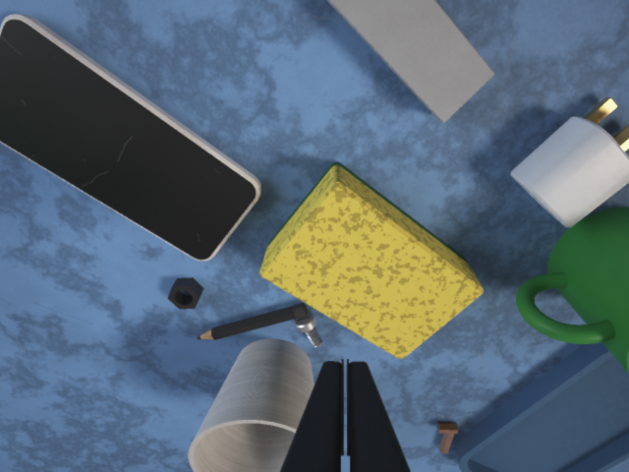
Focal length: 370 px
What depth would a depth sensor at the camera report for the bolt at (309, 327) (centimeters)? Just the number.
26.2
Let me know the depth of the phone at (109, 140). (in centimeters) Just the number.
21.0
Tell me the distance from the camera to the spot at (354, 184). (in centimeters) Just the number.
20.2
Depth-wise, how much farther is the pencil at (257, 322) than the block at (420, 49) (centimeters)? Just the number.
10.1
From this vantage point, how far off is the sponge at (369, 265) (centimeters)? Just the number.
20.9
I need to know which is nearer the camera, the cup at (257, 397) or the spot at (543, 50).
spot at (543, 50)
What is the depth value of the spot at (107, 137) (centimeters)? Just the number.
20.9
